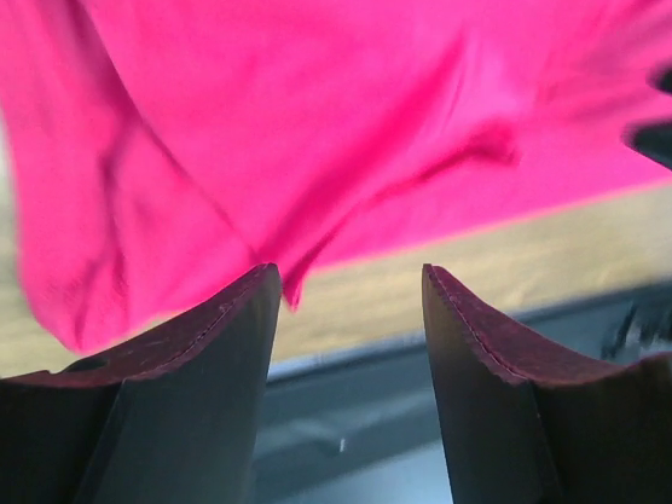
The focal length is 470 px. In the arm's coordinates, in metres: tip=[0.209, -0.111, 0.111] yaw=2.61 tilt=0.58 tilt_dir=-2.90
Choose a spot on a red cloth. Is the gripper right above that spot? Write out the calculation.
Red cloth: pixel (229, 99)
Spot straight below the gripper: (270, 170)
Offset right in the picture ≈ -0.015 m
Offset up in the picture ≈ 0.035 m
Picture right, in the arm's axes = (cos(yaw), sin(yaw)) = (cos(2.61), sin(2.61)) = (-0.862, 0.507)
Picture up, in the arm's axes = (-sin(yaw), cos(yaw)) = (-0.507, -0.862)
Move = offset right × picture right + offset up × picture up = -0.015 × (-0.862, 0.507) + 0.035 × (-0.507, -0.862) = (-0.005, -0.038) m
New position = tip + move = (0.209, -0.111) + (-0.005, -0.038) = (0.204, -0.149) m
Distance to move = √((-0.005)² + (-0.038)²) = 0.038 m
Lined up (within 0.02 m)? 0.038 ≥ 0.02, so no
